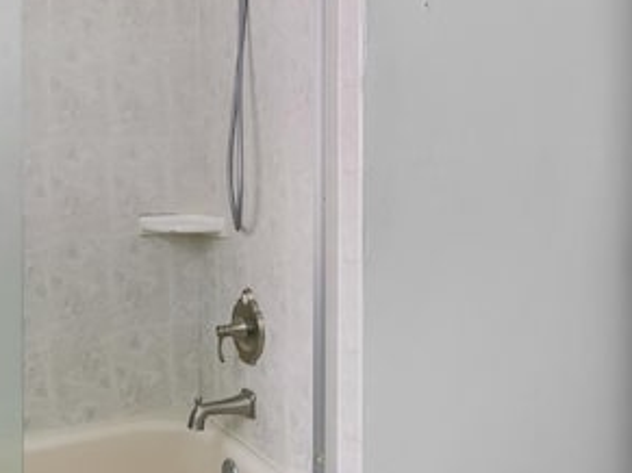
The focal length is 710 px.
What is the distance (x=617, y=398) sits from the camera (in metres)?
2.20

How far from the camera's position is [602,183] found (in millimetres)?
2110

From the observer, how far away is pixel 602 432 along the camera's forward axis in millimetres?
2168

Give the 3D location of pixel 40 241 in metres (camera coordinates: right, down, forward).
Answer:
(-0.86, 0.02, 2.11)

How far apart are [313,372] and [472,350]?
1.30 ft

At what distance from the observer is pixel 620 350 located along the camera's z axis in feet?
7.19

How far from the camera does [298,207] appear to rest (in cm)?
185

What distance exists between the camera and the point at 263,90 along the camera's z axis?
1999 mm

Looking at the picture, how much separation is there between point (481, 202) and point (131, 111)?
1119mm

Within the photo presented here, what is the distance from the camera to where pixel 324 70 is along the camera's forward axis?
1709mm

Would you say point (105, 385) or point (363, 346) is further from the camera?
point (105, 385)

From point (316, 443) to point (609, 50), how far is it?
1316 millimetres

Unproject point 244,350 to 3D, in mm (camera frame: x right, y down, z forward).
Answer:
(-215, 331, 2089)

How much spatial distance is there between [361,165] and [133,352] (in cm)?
111

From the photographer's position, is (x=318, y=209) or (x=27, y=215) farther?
(x=27, y=215)

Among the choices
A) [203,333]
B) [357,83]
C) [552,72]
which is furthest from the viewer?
[203,333]

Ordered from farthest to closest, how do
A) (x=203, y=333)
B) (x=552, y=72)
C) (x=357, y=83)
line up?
(x=203, y=333)
(x=552, y=72)
(x=357, y=83)

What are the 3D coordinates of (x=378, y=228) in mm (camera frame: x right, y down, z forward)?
(135, -20, 1691)

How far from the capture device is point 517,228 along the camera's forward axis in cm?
193

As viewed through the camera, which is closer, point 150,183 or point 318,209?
point 318,209

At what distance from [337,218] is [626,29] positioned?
1.03m

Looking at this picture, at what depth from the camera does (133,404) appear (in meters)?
2.33

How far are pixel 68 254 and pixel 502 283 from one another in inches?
49.7
